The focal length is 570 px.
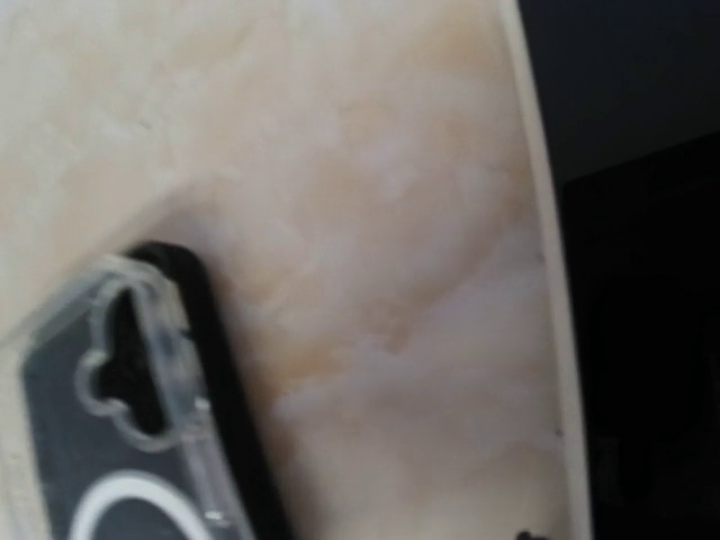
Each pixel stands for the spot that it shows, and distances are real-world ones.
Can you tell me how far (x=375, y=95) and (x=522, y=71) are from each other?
0.111 feet

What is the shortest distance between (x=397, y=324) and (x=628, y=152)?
0.056 metres

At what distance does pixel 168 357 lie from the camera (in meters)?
0.129

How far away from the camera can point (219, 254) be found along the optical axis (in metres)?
0.143

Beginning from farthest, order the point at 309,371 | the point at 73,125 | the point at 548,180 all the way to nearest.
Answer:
the point at 73,125, the point at 309,371, the point at 548,180

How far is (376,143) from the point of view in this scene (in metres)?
0.126

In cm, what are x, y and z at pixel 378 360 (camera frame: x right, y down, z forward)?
(0.5, 1.9, 12.0)

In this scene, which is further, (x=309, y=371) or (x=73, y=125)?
(x=73, y=125)

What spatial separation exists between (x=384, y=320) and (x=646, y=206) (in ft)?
0.186

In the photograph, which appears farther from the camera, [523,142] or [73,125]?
[73,125]

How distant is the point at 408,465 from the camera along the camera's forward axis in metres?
0.114

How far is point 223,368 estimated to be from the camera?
13.0 centimetres

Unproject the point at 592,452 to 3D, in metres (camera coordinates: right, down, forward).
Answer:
(0.042, 0.032, 0.093)

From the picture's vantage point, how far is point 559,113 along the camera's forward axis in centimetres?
9.8

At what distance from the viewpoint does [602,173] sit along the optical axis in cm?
9.3

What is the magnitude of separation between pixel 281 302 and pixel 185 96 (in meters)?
0.070

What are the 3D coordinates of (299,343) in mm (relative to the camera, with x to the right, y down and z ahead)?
(-12, 17, 129)

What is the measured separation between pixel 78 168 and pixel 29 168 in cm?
3.2

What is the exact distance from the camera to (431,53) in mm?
123

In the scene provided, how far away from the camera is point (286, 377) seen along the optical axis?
0.425ft

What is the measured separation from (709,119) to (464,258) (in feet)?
0.171

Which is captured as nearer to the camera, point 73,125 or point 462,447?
point 462,447

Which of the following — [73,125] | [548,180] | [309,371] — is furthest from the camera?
[73,125]
